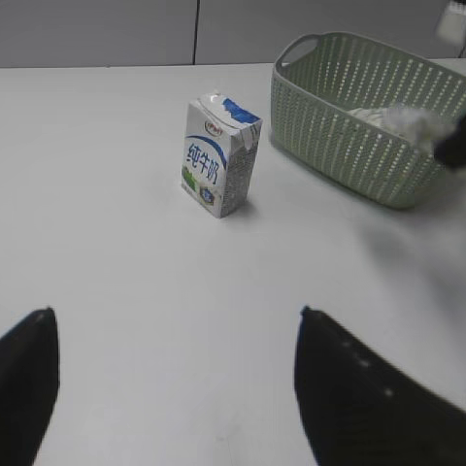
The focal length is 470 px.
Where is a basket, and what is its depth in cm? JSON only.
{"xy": [341, 126], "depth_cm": 47.8}
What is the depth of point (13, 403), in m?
0.090
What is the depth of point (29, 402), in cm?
9.9
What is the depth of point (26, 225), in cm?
47.5
